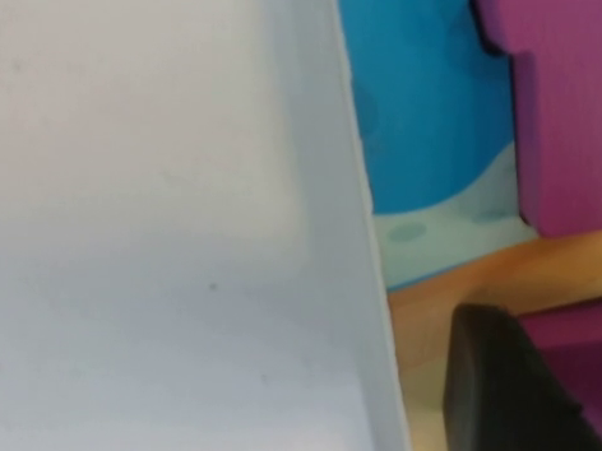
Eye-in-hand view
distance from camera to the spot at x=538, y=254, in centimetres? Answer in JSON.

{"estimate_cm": 11.4}

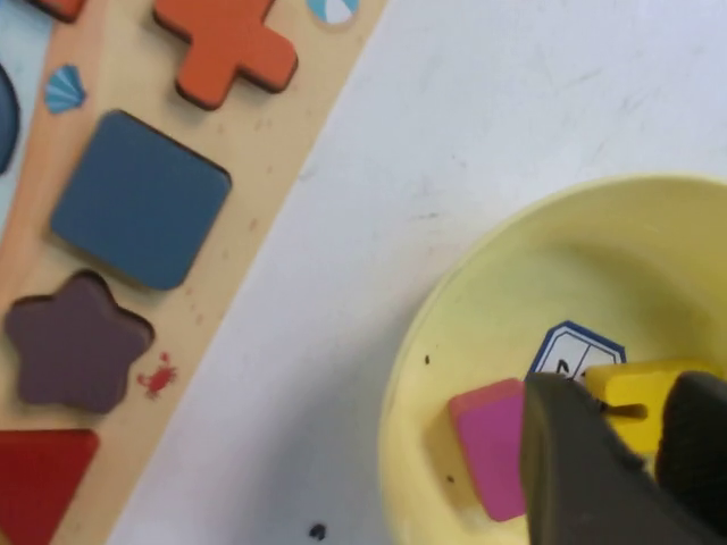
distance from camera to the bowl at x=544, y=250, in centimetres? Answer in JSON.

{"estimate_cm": 19.1}

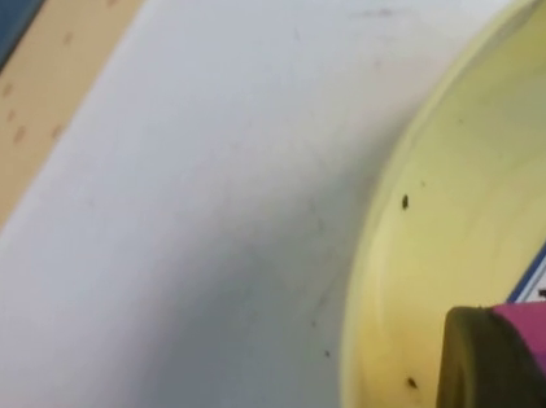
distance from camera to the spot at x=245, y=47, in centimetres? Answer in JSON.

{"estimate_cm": 16.3}

